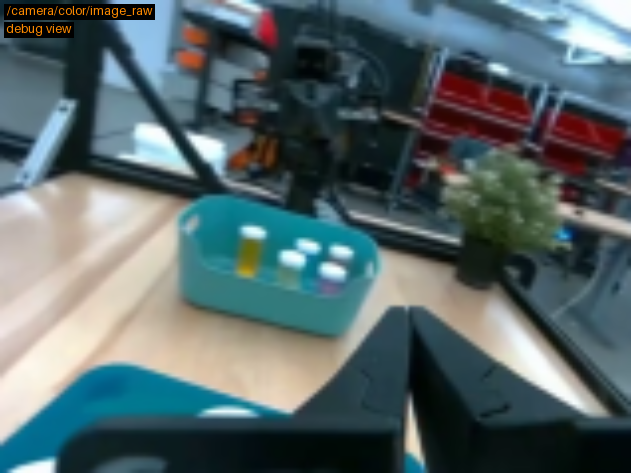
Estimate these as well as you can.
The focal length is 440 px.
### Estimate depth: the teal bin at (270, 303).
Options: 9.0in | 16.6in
16.6in

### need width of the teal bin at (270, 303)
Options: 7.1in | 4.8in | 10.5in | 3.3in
7.1in

